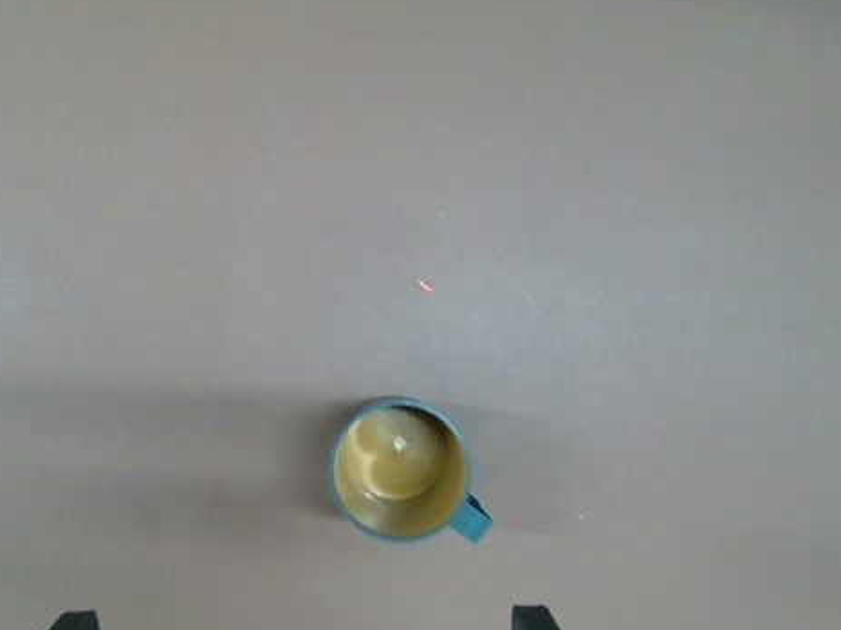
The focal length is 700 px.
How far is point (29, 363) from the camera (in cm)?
50.5
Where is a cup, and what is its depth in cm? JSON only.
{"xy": [397, 466], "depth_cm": 49.2}
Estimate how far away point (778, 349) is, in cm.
48.1
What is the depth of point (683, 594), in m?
0.485
